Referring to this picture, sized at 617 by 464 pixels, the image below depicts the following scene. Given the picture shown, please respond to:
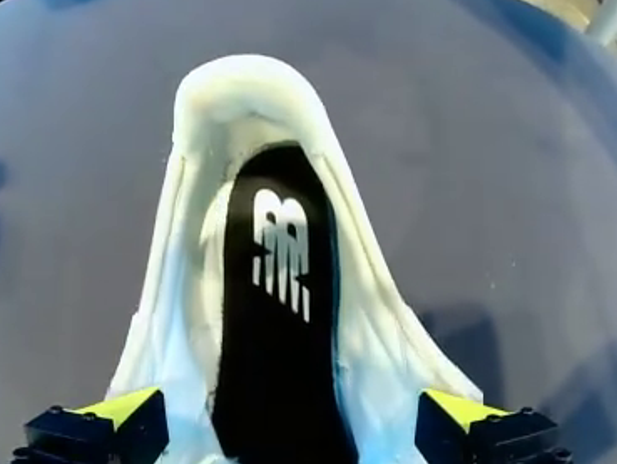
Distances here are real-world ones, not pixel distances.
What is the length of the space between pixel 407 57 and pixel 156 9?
21.2cm

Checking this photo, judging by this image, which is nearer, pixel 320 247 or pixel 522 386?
pixel 320 247

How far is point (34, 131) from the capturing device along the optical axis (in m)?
0.22

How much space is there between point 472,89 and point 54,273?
0.33 meters

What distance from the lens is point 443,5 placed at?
250 millimetres

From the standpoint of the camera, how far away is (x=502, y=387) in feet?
0.63

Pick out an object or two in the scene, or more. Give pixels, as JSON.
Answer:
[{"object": "white shoe", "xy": [350, 337]}]

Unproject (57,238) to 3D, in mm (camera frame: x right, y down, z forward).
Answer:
(-174, 1, 202)

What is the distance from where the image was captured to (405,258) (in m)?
0.21

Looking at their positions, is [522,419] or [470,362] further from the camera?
[470,362]

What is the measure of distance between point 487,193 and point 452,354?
108 mm

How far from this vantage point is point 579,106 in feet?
0.78

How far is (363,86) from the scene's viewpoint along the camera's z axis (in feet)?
0.75

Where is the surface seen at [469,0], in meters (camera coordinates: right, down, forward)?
(0.151, -0.218, 0.254)

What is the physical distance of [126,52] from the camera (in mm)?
232

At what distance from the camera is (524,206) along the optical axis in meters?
0.22

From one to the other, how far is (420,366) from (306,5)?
0.27m

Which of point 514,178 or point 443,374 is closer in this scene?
point 443,374
